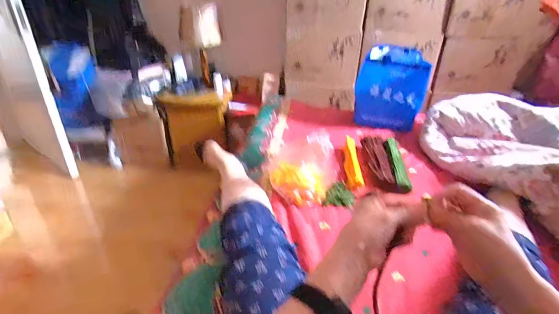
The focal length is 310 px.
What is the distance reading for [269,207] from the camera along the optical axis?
821mm

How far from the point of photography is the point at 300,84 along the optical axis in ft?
5.25

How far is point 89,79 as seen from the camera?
5.373 feet

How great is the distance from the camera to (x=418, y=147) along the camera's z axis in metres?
1.15

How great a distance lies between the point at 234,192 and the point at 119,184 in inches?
52.11

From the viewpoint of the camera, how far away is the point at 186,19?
1638 millimetres

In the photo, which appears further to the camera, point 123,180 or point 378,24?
point 123,180

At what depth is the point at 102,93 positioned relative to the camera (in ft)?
5.40

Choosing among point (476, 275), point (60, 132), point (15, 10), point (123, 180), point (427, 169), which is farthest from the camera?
point (123, 180)

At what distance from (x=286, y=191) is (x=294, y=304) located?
1.801ft

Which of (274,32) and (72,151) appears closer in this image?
(274,32)

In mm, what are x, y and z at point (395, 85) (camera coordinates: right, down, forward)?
(443, -274, 1167)

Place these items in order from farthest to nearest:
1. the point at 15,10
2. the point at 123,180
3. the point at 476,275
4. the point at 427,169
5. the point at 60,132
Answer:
the point at 123,180, the point at 60,132, the point at 15,10, the point at 427,169, the point at 476,275

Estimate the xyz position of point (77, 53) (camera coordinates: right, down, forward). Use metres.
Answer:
(-1.130, -0.577, 1.710)

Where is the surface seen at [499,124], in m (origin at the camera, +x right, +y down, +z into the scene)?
(0.681, -0.101, 0.949)

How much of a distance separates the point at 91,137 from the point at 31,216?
0.73 metres

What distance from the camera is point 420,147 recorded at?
1138 mm

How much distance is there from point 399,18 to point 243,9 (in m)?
0.76

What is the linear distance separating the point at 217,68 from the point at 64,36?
32.39 inches

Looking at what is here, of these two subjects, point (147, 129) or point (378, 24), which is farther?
point (147, 129)

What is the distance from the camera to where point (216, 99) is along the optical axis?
1753 mm

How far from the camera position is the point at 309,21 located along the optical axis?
1463 mm

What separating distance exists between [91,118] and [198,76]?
0.68 meters
